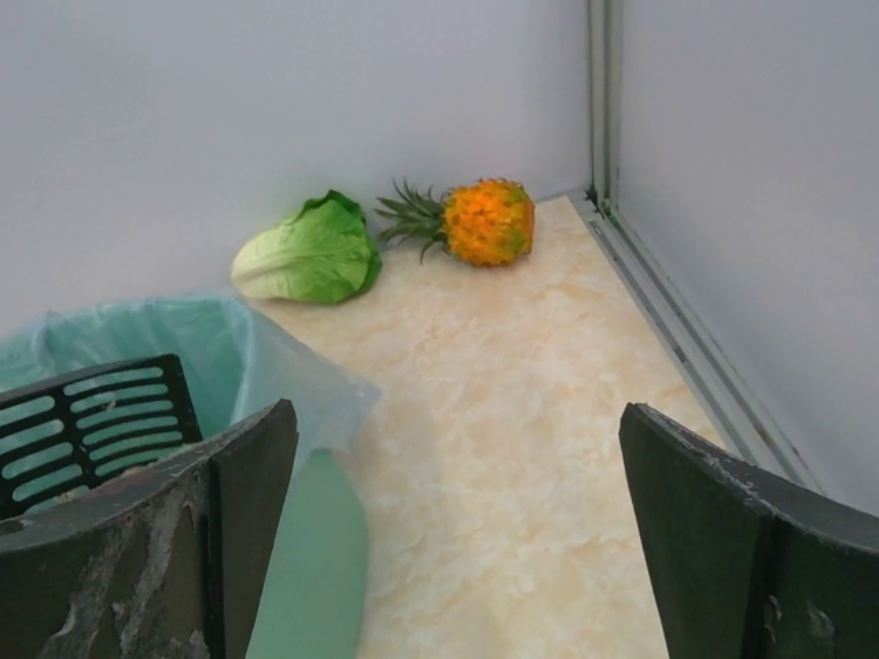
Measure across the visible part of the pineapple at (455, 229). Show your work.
Actual span ~ 8.2 cm
Opposite edges: (455, 187), (455, 258)
Apparent span = 258 - 187 = 71 px
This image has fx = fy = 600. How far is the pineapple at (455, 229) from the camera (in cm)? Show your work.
Depth = focal length * actual span / apparent span = 600 * 8.2 / 71 = 69.3 cm
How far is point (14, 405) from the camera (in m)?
0.305
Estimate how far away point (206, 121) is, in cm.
63.2
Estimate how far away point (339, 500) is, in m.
0.449
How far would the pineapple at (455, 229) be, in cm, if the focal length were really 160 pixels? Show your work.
Depth = focal length * actual span / apparent span = 160 * 8.2 / 71 = 18.5 cm
